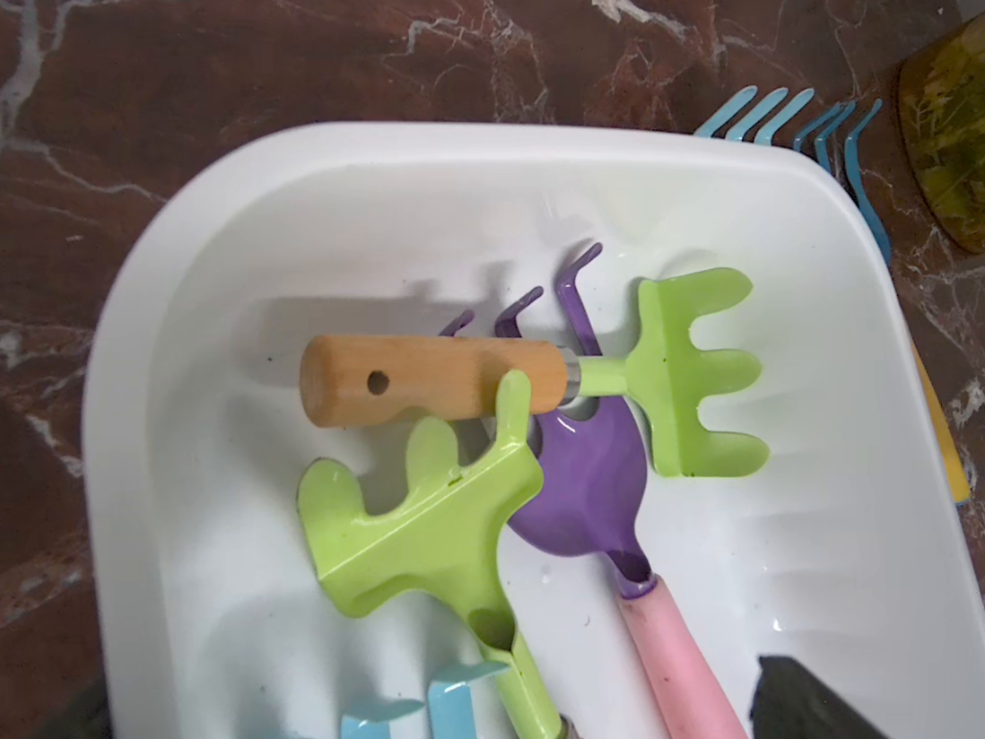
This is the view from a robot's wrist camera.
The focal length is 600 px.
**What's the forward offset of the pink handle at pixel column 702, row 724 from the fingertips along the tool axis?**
Roughly 2.5 inches.

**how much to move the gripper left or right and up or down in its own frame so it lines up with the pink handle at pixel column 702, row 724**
It's 3.3 inches to the right and 4.1 inches down.

